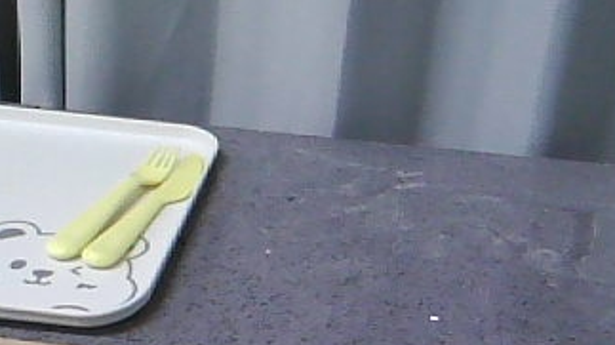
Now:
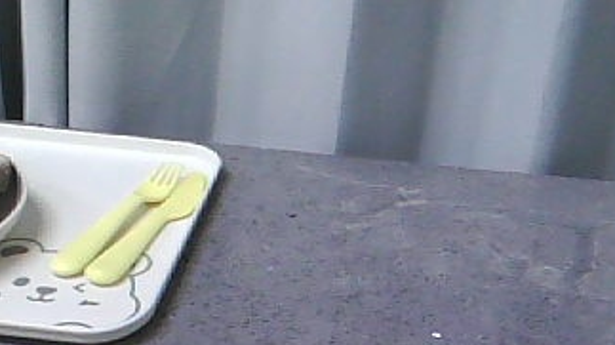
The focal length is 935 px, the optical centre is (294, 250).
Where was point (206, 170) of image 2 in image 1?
[203, 153]
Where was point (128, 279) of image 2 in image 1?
[125, 262]
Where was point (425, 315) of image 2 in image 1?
[423, 298]
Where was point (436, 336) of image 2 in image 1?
[434, 319]
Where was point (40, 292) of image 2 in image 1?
[37, 275]
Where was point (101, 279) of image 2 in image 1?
[98, 262]
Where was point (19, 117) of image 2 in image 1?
[16, 99]
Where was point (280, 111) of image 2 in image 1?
[278, 94]
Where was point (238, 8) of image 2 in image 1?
out of view
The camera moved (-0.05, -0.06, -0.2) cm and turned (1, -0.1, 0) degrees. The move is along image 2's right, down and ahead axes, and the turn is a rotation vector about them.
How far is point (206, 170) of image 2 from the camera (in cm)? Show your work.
In image 1: (203, 153)
Lens distortion: small
Corrected for the turn = (203, 153) rotated by (-1, 0.1, 0) degrees = (205, 169)
Parallax in x = 205 - 206 = -1 px, too small to triangulate
Estimated depth ≈ 70.1 cm
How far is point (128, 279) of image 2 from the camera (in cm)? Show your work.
In image 1: (125, 262)
Lens distortion: small
Corrected for the turn = (125, 262) rotated by (-1, 0.1, 0) degrees = (127, 278)
Parallax in x = 127 - 128 = -1 px, too small to triangulate
Estimated depth ≈ 56.8 cm
